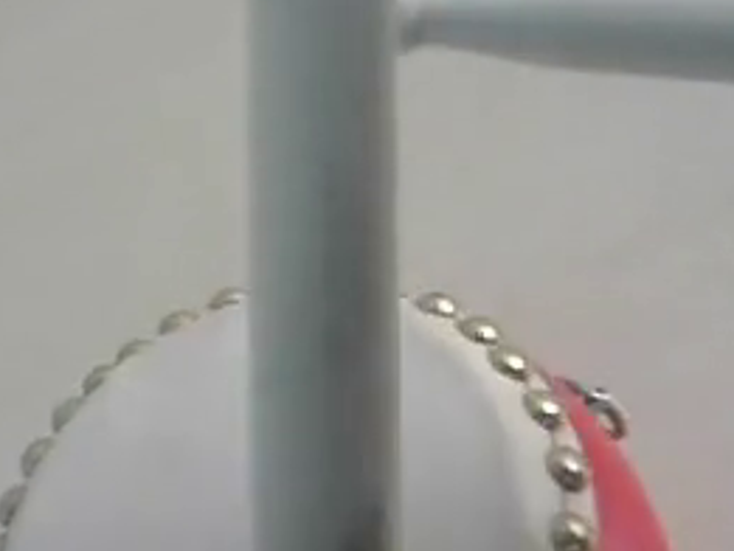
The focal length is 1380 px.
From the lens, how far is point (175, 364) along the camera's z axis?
28.0 centimetres

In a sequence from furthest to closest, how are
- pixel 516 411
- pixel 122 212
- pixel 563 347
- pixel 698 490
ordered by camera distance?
1. pixel 122 212
2. pixel 563 347
3. pixel 698 490
4. pixel 516 411

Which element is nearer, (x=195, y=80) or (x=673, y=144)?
(x=673, y=144)

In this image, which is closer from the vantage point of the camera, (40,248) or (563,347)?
(563,347)

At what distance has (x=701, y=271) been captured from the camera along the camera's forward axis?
1.250 feet

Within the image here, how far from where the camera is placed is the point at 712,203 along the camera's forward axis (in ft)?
1.288

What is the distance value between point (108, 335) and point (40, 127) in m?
0.107

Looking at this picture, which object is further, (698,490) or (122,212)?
(122,212)

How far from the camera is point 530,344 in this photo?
0.385 m

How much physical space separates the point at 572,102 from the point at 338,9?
320 mm

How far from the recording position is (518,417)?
9.90 inches

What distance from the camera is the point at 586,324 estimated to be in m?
0.383

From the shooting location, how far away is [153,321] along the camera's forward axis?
43.4 cm

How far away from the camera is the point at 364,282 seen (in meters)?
0.119

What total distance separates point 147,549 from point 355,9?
161 millimetres

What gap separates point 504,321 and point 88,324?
138mm

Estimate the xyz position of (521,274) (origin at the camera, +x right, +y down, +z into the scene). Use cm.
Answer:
(4.4, 0.0, 40.0)

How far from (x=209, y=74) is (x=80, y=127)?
5.1 centimetres

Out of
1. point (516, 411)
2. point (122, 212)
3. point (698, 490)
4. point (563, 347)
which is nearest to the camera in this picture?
point (516, 411)

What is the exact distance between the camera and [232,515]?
0.255 meters

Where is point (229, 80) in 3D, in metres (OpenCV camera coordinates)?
(-0.048, -0.068, 0.488)

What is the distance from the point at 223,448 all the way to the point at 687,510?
13.4 cm

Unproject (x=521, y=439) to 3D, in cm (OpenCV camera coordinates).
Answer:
(2.8, 3.0, 24.8)
